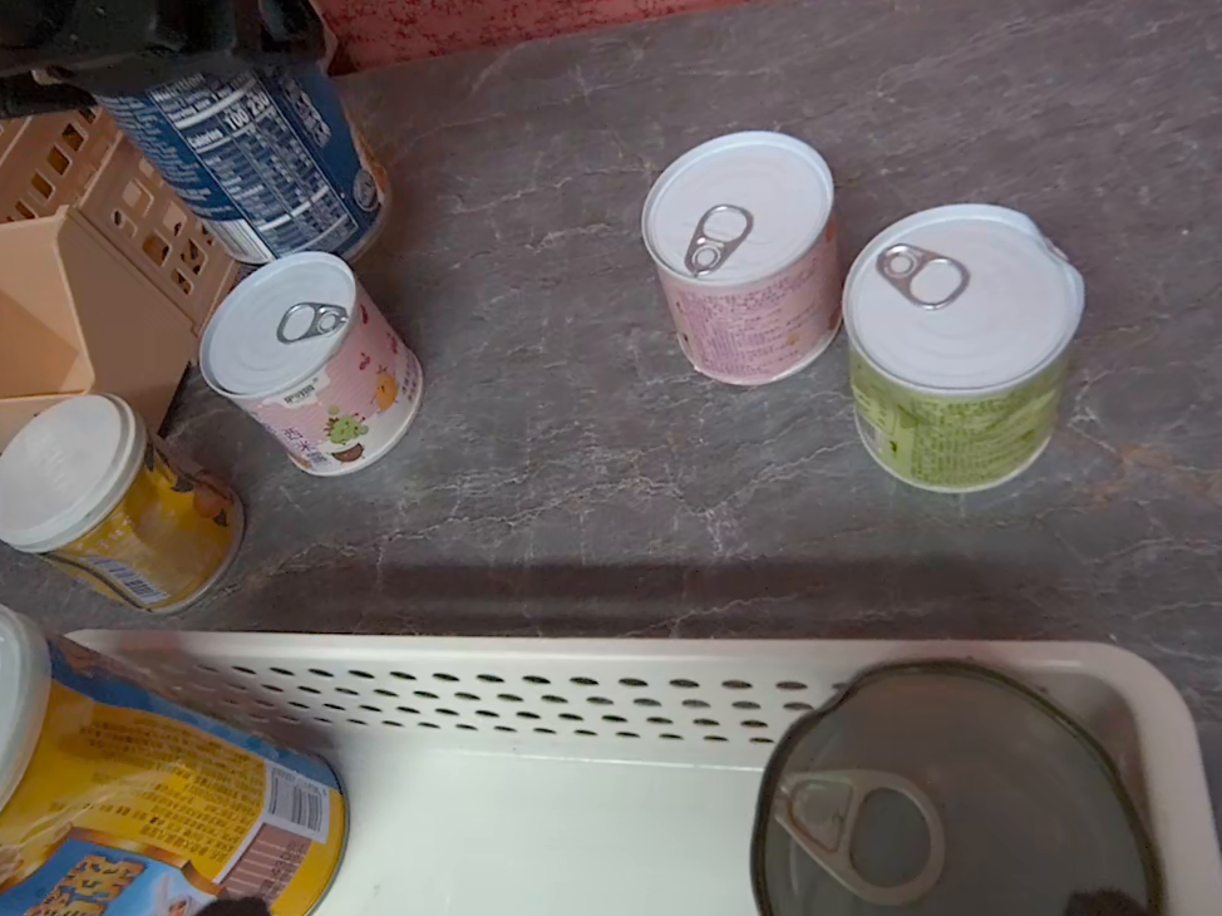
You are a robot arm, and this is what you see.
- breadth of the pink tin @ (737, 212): 6.8 centimeters.
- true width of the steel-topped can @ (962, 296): 6.6 centimeters.
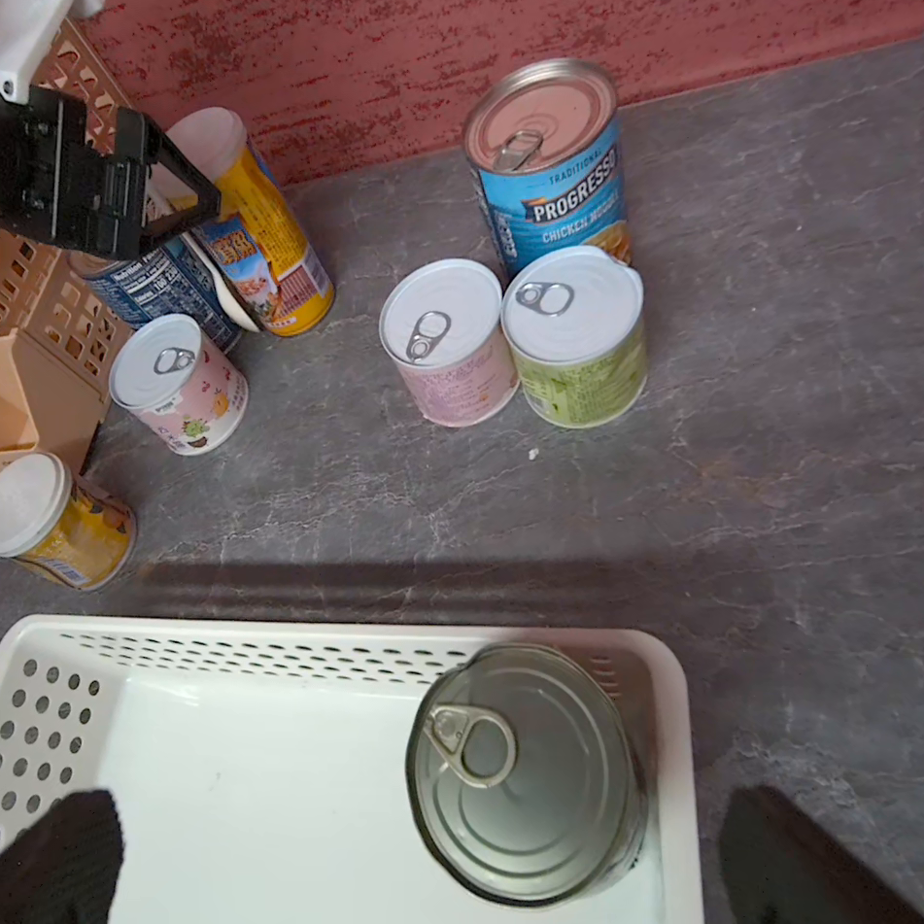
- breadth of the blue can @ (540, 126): 7.6 centimeters.
